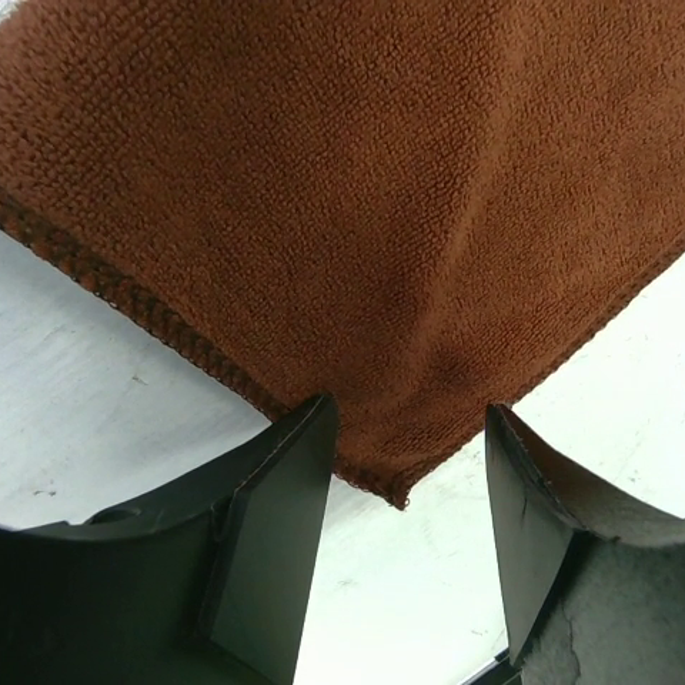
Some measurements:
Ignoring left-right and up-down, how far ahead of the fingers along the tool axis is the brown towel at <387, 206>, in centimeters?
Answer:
2.4cm
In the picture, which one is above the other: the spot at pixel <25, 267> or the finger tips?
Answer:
the spot at pixel <25, 267>
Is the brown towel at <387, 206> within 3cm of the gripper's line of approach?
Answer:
nope
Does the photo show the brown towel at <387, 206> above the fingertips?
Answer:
yep
